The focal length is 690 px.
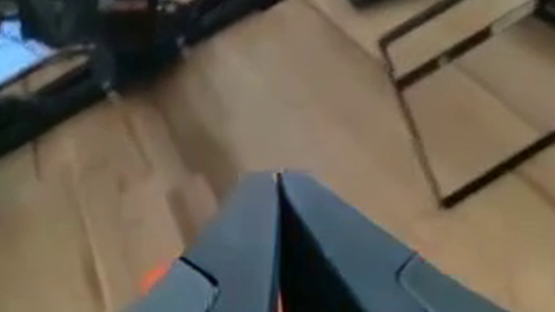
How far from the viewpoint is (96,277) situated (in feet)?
2.150

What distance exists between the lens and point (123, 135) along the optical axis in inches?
31.05

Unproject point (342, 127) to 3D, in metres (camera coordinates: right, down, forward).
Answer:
(0.062, -0.029, 0.673)

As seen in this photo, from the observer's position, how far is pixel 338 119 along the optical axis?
68.5 centimetres

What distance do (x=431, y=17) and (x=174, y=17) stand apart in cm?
47.0

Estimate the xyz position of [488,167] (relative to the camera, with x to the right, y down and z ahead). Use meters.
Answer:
(0.171, 0.008, 0.581)

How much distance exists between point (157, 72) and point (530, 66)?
438 mm

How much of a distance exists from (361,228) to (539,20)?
0.652 m

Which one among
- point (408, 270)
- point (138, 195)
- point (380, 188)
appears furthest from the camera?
point (138, 195)

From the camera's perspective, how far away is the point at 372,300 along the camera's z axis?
0.068 metres

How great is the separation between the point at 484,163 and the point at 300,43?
286 mm

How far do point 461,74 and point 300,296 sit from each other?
60.1 cm

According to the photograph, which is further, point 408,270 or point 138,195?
point 138,195

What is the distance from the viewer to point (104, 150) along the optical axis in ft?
2.568

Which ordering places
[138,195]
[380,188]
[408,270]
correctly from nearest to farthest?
[408,270] → [380,188] → [138,195]

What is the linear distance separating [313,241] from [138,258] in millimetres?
594

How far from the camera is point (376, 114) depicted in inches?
26.35

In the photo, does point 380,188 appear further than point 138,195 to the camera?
No

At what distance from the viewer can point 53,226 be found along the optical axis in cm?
72.2

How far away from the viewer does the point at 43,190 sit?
769mm

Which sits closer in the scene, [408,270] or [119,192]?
[408,270]

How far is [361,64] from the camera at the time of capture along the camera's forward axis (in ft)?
2.377

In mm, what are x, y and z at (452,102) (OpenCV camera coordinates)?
(159, -50, 639)
